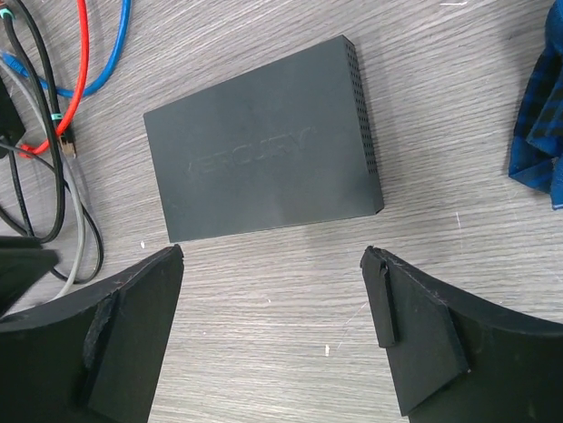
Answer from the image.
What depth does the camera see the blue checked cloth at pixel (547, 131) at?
It's roughly 143 mm from the lens.
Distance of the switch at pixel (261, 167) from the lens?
About 224 mm from the camera.
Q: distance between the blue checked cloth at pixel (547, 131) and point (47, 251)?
About 358 mm apart.
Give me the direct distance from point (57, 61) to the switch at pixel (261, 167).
It's about 260 mm.
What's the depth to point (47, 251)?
307 mm, roughly.
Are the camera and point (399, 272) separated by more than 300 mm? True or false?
False.
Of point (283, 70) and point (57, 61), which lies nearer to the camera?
Closer: point (283, 70)
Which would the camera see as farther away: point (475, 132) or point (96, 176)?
Point (96, 176) lies farther out.
